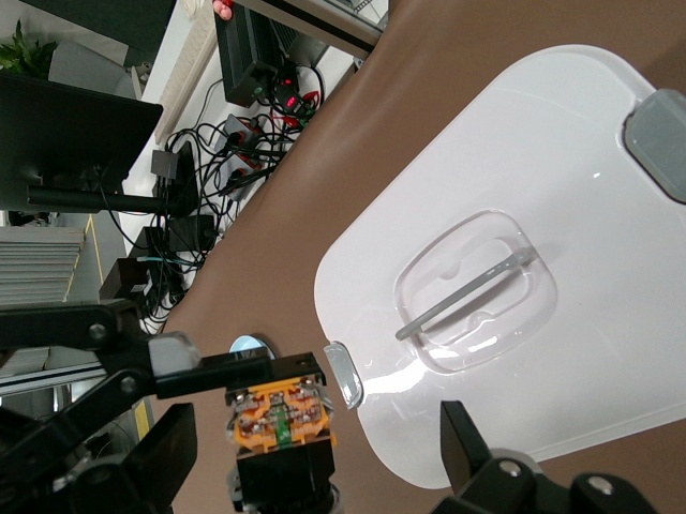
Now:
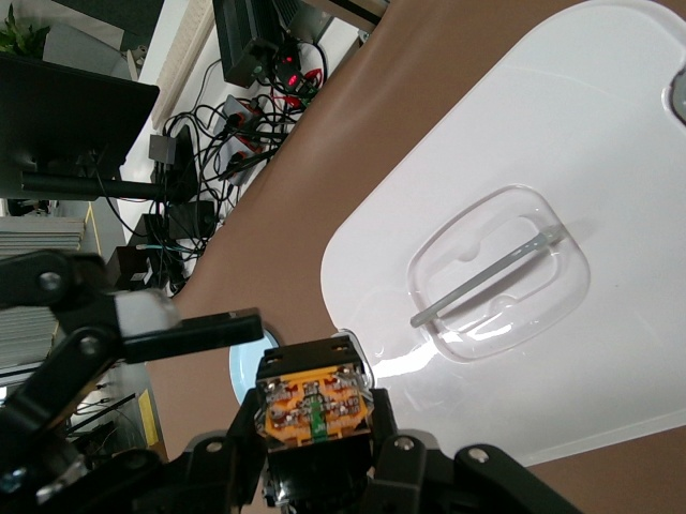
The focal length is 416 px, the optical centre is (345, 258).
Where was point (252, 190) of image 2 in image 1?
[251, 205]
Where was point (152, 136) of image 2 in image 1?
[155, 151]
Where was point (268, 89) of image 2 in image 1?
[267, 109]
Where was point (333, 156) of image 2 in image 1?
[329, 175]
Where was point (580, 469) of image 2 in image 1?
[560, 478]
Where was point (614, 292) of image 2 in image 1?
[578, 310]
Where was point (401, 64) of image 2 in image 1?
[393, 90]
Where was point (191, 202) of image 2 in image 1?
[191, 216]
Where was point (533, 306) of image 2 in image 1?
[507, 322]
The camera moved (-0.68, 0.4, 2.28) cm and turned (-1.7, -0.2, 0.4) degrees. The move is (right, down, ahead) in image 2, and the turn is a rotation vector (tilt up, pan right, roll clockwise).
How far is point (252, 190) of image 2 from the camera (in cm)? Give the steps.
Same point in image 1: (251, 205)
Lens distortion: small
Corrected for the turn = (251, 205) rotated by (1.7, 0.2, -0.4) degrees = (252, 193)
Parallax in y = 193 - 190 = 3 px, too small to triangulate
Depth by eye ≈ 78.3 cm
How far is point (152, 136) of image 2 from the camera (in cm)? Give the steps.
Same point in image 1: (155, 151)
Lens distortion: small
Corrected for the turn = (155, 151) rotated by (1.7, 0.2, -0.4) degrees = (154, 139)
Parallax in y = 139 - 136 = 3 px, too small to triangulate
Depth by eye ≈ 103.1 cm
